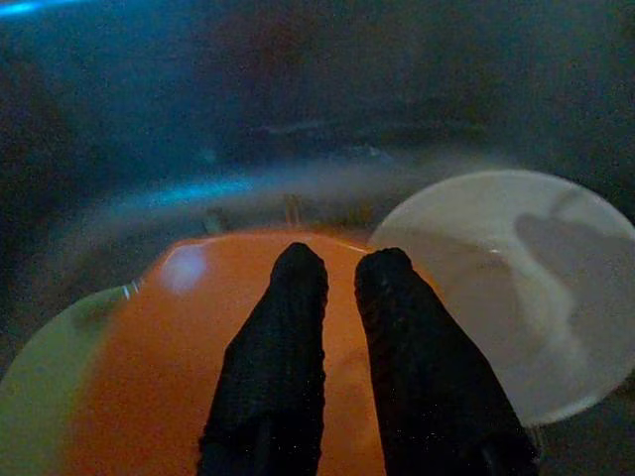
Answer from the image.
How long would a straight line from the spot at pixel (164, 215) to the spot at pixel (377, 159) be? Measure in inches.
Answer: 7.5 inches
How long would a straight line from the spot at pixel (205, 69) to the spot at pixel (317, 139) be? Measure in inches.
Answer: 4.1 inches
How long would a straight line from the spot at pixel (377, 240) to the spot at pixel (345, 204) be? Measure in inches.
Answer: 2.6 inches
Find the distance between the spot at pixel (514, 225) and the camera. Measure in inches.
Answer: Close to 10.7 inches.
Which of the two, the spot at pixel (317, 139) or the spot at pixel (205, 69), is further from the camera?
Answer: The more distant is the spot at pixel (317, 139).
